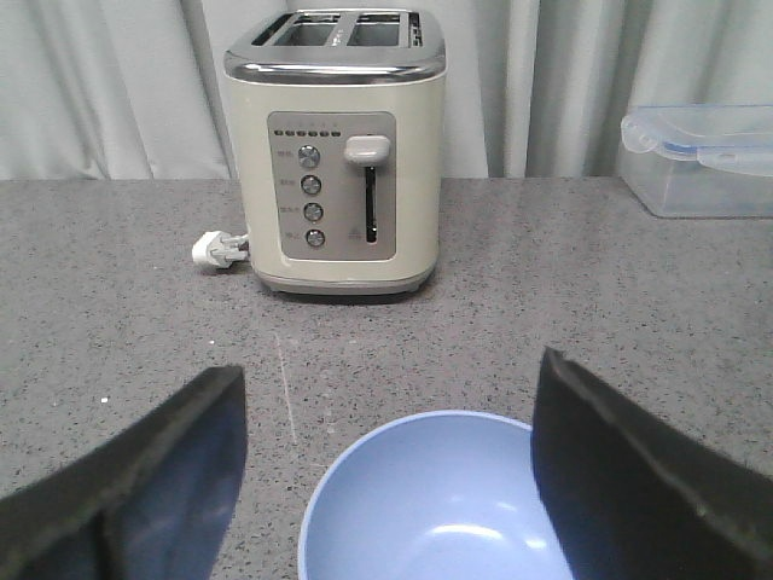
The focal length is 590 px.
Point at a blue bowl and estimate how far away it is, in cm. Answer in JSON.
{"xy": [429, 508], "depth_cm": 28.8}
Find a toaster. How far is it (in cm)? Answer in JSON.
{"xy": [333, 152], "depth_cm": 38.8}
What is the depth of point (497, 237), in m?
0.549
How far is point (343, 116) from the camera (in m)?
0.375
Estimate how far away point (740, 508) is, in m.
0.066
